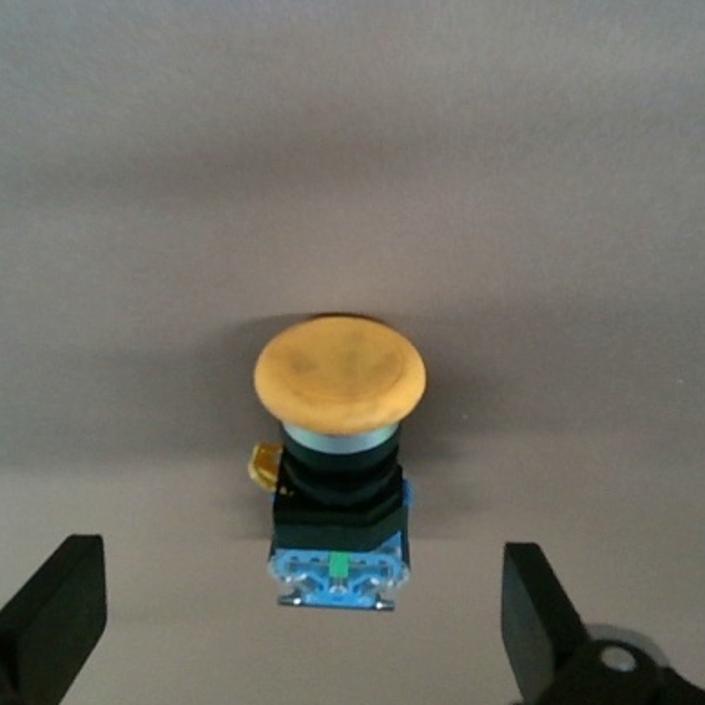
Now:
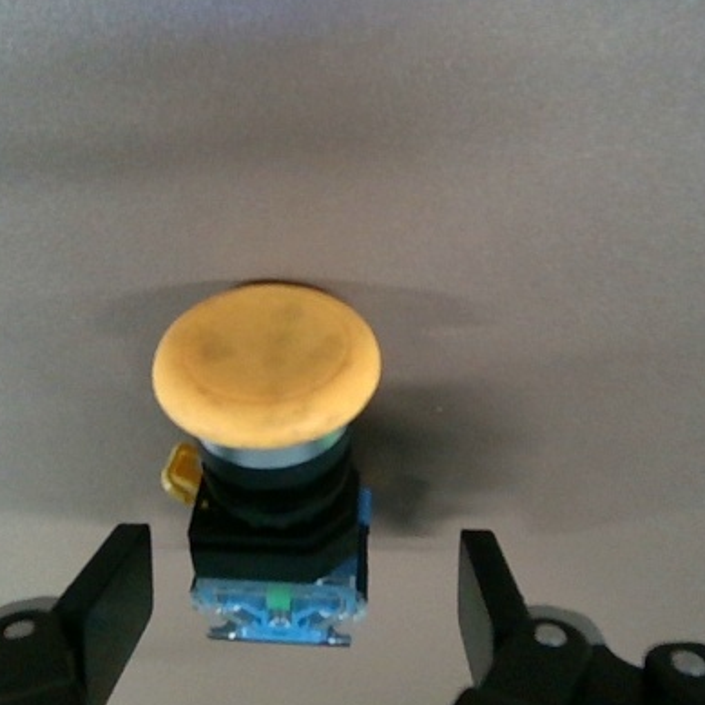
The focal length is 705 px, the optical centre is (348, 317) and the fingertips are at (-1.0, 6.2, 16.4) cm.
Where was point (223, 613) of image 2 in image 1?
[292, 581]
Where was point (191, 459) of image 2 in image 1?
[269, 456]
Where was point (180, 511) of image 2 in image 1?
[260, 495]
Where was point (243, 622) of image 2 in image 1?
[308, 589]
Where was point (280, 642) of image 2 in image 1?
[336, 607]
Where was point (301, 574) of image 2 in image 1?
[360, 544]
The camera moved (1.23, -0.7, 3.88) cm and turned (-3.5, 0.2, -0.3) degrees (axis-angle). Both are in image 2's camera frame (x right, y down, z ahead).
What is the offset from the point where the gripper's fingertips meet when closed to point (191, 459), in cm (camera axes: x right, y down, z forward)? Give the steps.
Match in image 1: (269, 456)
Lens distortion: small
With the camera's turn undone = (269, 456) rotated by (3.5, -0.2, 0.3) degrees = (267, 411)
Shift in x = 267 - 191 = 76 px
Pixels from centre = 267 - 348 = -81 px
Depth = (focal length * move right - pixels from centre * move ahead) / shift = (705 * 1.23 - (-81) * 3.88) / 76 = (867.15 - (-314.28)) / 76 = 1181.43 / 76 = 15.5 cm
Right of the camera = (x - centre x) * depth / focal length = (191 - 348) * 15.5 / 705 = -3.5 cm
Down from the camera = (y - centre y) * depth / focal length = (459 - 317) * 15.5 / 705 = 3.1 cm
Offset = (right, down, depth) - fingertips = (-3.5, 3.1, 15.5) - (-1.0, 6.2, 16.4) = (-2.5, -3.1, -0.9) cm
Between the fingers? no
